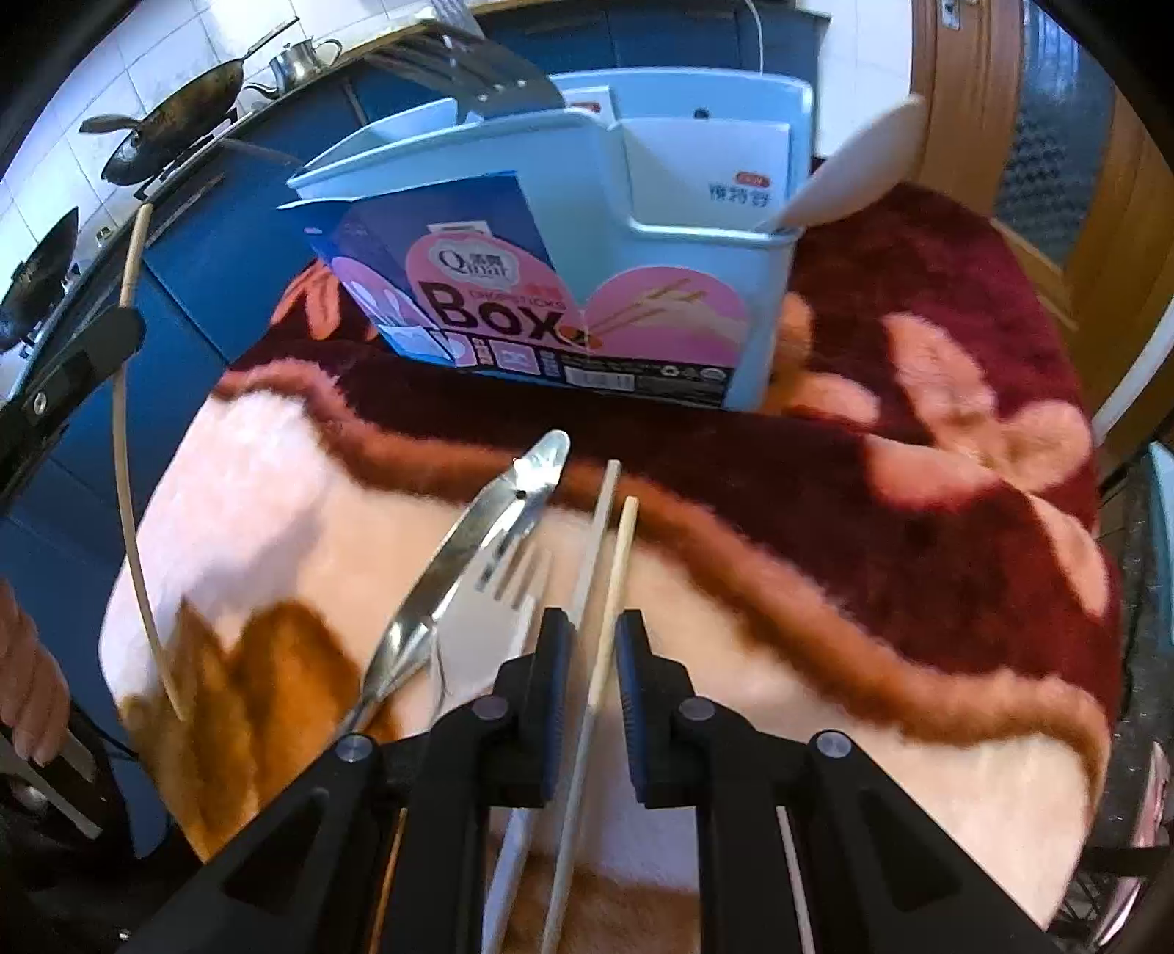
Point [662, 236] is 7.1 cm above the table.
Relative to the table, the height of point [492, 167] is 9.8 cm.
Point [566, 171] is 9.4 cm above the table.
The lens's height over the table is 13.2 cm.
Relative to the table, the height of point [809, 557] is 0.0 cm.
